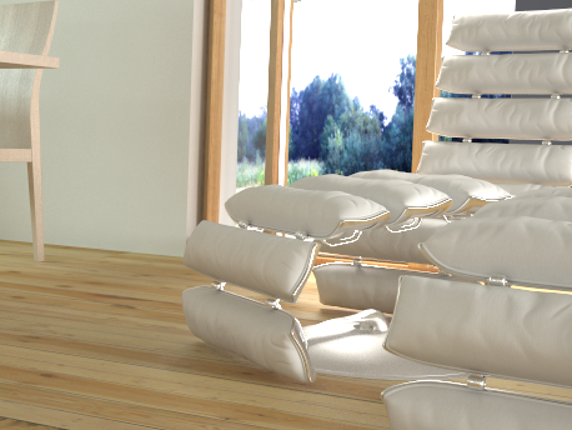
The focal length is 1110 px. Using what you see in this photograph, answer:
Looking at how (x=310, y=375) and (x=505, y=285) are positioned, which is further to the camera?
(x=310, y=375)

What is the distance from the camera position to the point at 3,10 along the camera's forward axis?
4438 millimetres

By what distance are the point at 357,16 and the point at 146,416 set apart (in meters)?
24.3

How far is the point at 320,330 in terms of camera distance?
2.57m

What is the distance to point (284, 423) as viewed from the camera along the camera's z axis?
1991 millimetres

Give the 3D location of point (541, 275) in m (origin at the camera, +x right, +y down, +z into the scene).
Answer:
(0.38, 0.09, 1.68)

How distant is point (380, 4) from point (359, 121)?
114 inches

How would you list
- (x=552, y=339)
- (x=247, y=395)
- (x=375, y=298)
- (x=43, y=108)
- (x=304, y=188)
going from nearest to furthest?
(x=552, y=339), (x=247, y=395), (x=304, y=188), (x=375, y=298), (x=43, y=108)

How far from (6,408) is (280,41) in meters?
2.09

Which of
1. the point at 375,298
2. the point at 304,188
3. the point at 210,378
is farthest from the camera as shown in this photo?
the point at 375,298

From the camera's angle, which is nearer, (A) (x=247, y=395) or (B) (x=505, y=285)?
(B) (x=505, y=285)

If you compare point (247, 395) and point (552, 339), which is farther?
point (247, 395)

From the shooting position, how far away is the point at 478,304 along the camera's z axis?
1618 mm

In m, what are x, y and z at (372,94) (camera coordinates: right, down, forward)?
(2.05, -2.87, 26.37)

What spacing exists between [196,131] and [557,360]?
3237 millimetres

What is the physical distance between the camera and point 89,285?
3.66m

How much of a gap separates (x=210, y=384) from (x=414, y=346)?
0.71 metres

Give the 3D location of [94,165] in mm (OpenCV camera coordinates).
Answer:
(-843, -217, 4824)

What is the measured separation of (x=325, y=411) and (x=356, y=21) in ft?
79.3

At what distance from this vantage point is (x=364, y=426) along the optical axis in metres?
1.99

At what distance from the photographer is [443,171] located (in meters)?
3.72

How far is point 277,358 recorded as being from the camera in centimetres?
227

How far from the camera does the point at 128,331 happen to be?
112 inches
